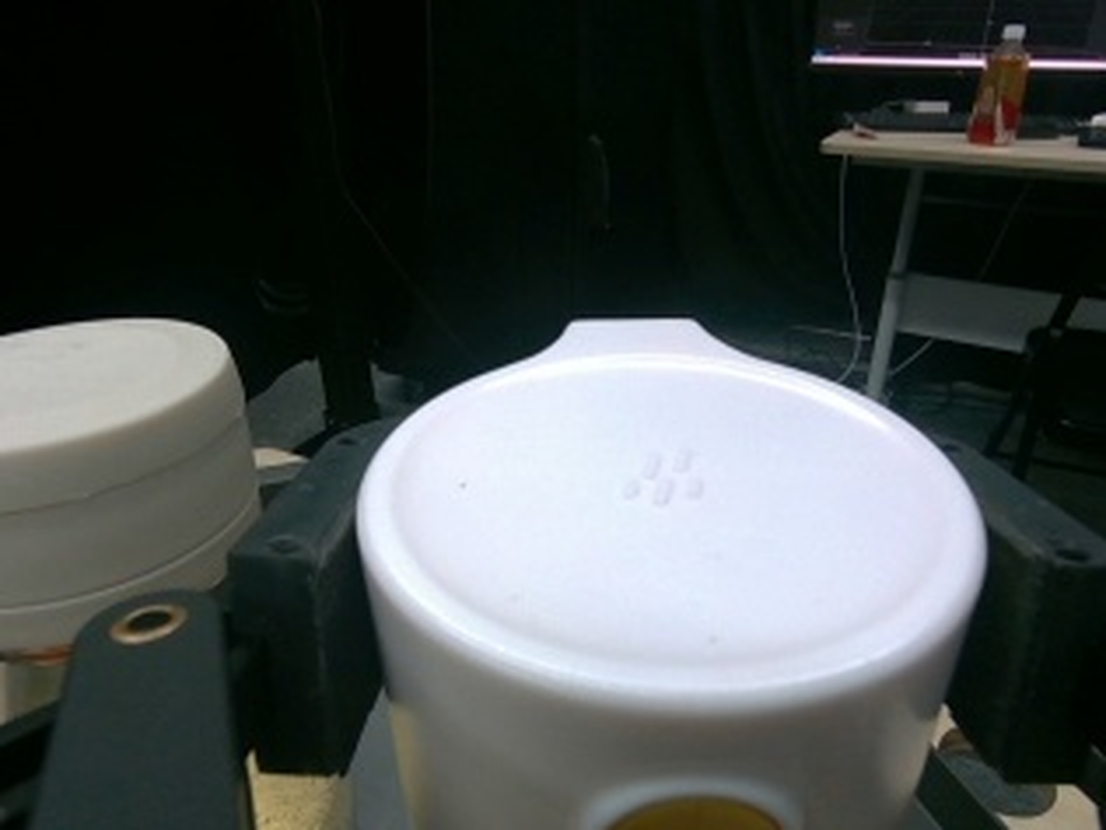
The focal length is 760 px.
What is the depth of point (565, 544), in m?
0.068
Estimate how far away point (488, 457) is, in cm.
8.0
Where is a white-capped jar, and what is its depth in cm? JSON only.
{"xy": [673, 579], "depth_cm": 6.4}
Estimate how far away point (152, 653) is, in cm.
6.1
